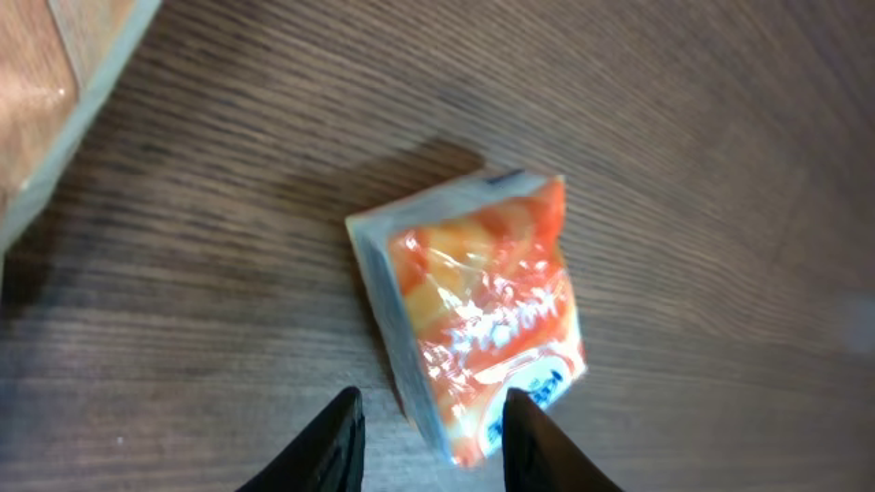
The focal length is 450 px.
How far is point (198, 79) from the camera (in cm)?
9.4
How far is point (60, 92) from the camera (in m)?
0.063
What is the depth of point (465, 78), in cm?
12.5
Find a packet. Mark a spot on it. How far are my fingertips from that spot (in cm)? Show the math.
Where the fingertips would meet: at (432, 407), depth ~ 9.5 cm
Packet: at (457, 246), depth ~ 10.5 cm
Forward = object depth - fingertip depth = 10.5 - 9.5 = 1.0 cm
Right of the fingertips ~ 0.6 cm
Down from the fingertips ~ -3.4 cm
Distance = sqrt(forward**2 + right**2 + down**2) = sqrt(1.0**2 + 0.6**2 + (-3.4)**2) = 3.6 cm
